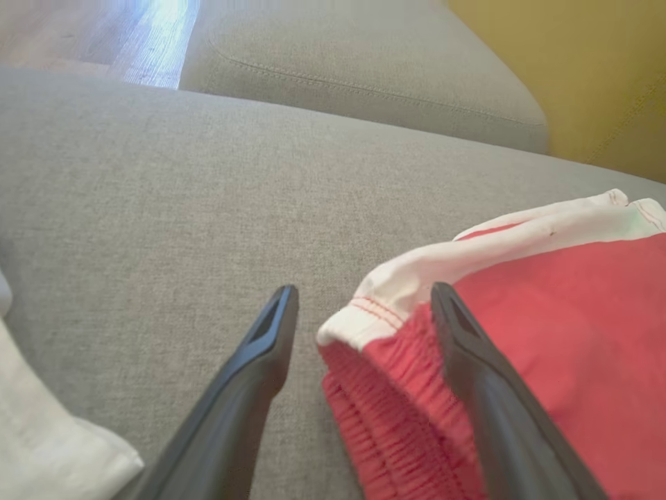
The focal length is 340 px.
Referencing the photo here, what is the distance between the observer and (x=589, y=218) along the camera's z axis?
0.195m

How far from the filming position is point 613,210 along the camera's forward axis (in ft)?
0.727

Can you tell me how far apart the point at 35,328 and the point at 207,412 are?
99mm

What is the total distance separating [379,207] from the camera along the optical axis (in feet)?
0.675

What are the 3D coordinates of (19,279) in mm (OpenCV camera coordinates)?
(-119, 11, 134)

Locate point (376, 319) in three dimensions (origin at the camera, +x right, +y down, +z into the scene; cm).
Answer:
(1.3, 2.1, 10.1)

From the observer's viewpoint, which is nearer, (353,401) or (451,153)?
(353,401)

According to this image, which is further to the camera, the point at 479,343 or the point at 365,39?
the point at 365,39

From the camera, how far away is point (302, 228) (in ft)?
0.590

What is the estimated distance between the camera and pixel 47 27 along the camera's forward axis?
1.035m

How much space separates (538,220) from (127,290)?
0.639 feet

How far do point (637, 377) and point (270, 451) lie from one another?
160mm

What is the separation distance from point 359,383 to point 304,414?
1.26 inches

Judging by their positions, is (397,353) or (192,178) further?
(192,178)

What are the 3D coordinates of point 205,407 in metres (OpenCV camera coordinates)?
(-0.025, 0.031, 0.066)

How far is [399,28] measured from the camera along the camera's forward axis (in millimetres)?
538

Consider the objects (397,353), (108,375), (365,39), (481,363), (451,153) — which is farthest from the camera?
(365,39)

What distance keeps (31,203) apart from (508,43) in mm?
852

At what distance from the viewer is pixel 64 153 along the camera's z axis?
187mm

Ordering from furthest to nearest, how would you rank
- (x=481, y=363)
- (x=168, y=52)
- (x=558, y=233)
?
(x=168, y=52) → (x=558, y=233) → (x=481, y=363)

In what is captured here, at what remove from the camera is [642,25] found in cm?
44.3

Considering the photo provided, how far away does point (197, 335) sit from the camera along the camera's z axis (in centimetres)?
13.2

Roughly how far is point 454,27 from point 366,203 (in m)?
0.707
